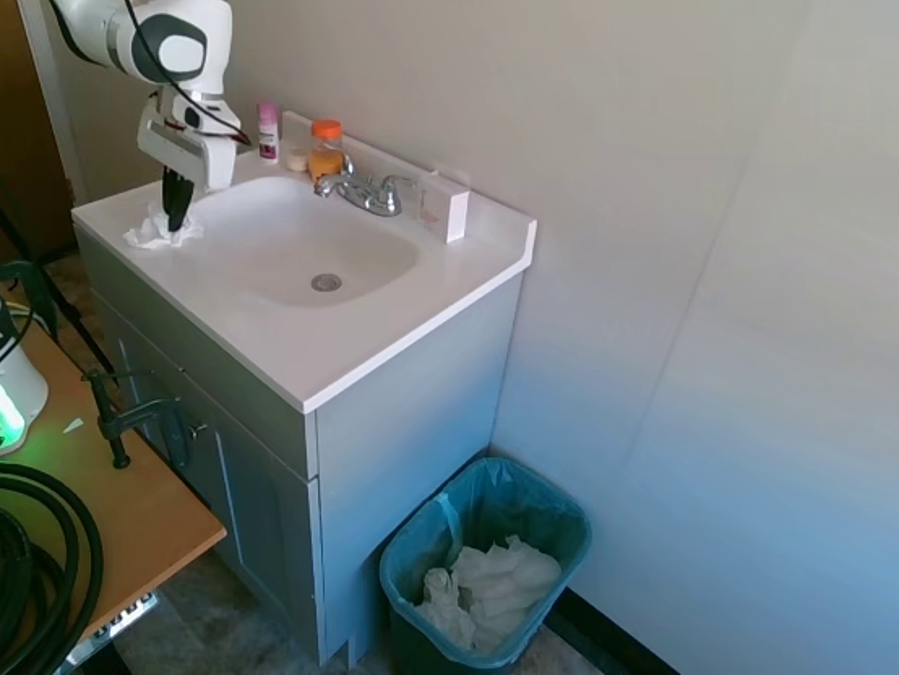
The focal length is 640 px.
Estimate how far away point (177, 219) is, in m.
0.979
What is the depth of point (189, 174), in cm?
91.6
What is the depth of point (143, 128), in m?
0.975
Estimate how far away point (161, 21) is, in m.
0.774
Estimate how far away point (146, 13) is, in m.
0.769
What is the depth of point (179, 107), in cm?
87.5
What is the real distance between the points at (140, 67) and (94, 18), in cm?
8.6
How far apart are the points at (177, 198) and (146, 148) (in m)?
0.100
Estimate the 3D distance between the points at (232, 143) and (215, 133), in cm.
3.1
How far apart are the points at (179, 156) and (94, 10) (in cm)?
21.3
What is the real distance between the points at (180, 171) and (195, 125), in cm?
9.1
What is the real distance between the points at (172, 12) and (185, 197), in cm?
26.9
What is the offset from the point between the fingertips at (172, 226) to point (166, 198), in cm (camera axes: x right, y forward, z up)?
-0.4, -1.8, 4.1
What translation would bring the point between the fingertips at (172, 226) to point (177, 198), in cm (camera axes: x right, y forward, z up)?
2.0, -3.7, 3.8
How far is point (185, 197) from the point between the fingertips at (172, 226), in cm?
5.9
